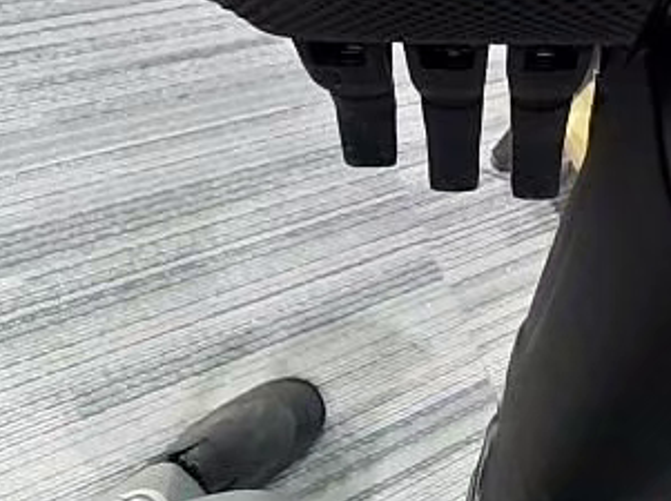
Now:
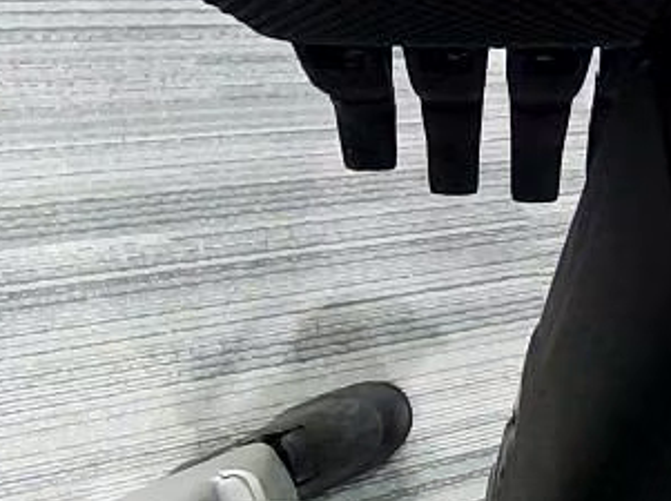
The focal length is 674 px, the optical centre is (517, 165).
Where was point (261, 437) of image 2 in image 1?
[165, 458]
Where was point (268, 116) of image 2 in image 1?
[111, 133]
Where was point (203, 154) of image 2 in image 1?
[46, 185]
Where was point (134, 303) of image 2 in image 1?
[0, 354]
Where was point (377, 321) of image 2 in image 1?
[271, 318]
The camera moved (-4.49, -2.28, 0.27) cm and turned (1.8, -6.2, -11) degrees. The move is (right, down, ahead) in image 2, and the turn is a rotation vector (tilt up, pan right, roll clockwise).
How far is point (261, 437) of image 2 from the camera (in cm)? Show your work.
In image 1: (165, 458)
Lens distortion: small
Without the rotation = (165, 458) rotated by (-1.8, 6.2, 11) degrees = (201, 404)
Disparity in x = 201 - 261 = -60 px
Pixels from centre = 201 - 517 = -316 px
Depth = (focal length × move right - pixels from centre × move ahead) / disparity = (674 × (-4.49) - (-316) × 0.27) / (-60) = (-3026.26 - (-85.32)) / (-60) = -2940.94 / (-60) = 49.0 cm
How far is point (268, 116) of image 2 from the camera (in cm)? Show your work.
In image 1: (111, 133)
Lens distortion: small
Without the rotation = (111, 133) rotated by (-1.8, 6.2, 11) degrees = (216, 90)
Disparity in x = 216 - 268 = -52 px
Pixels from centre = 216 - 517 = -301 px
Depth = (focal length × move right - pixels from centre × move ahead) / disparity = (674 × (-4.49) - (-301) × 0.27) / (-52) = (-3026.26 - (-81.27)) / (-52) = -2944.99 / (-52) = 56.6 cm
